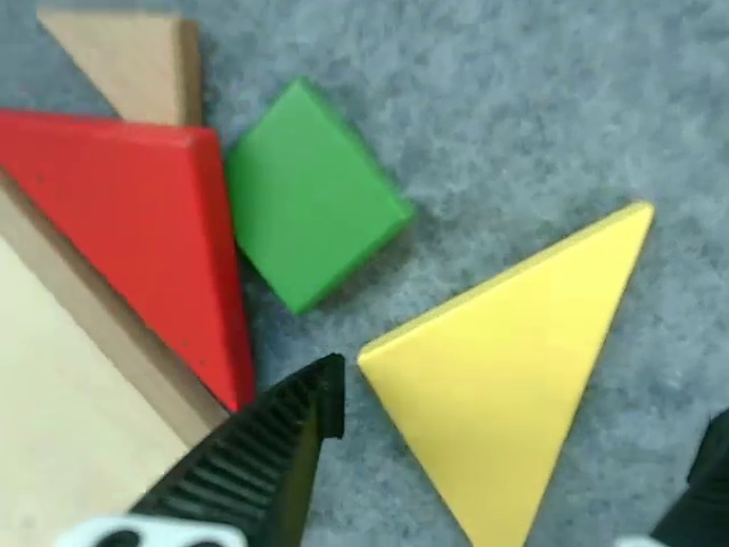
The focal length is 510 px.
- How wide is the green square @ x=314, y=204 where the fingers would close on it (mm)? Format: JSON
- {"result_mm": 35}
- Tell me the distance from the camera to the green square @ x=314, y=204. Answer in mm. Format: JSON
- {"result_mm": 105}
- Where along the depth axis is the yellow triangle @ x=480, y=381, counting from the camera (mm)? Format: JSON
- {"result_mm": 109}
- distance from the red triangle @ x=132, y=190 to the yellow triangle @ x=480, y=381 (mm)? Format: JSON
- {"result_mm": 83}
